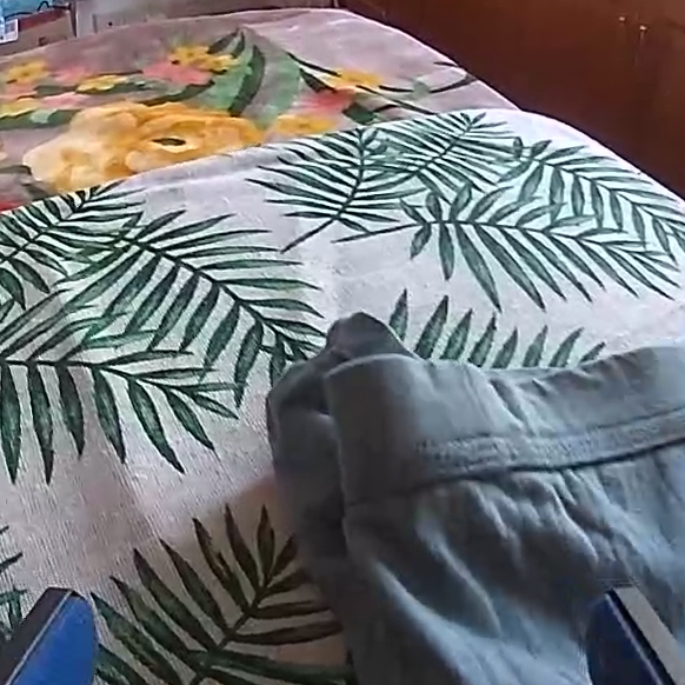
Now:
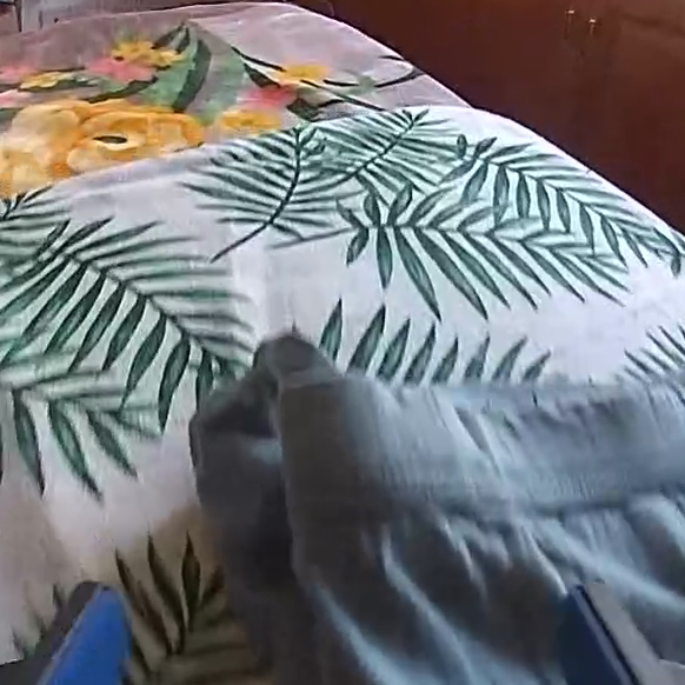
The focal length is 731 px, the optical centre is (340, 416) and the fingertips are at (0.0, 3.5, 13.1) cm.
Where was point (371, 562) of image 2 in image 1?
[416, 530]
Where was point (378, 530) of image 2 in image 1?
[419, 500]
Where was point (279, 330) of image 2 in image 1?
[349, 315]
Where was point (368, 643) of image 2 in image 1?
[421, 605]
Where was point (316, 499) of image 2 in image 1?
[363, 471]
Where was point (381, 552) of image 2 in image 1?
[424, 522]
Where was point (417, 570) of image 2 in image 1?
[456, 537]
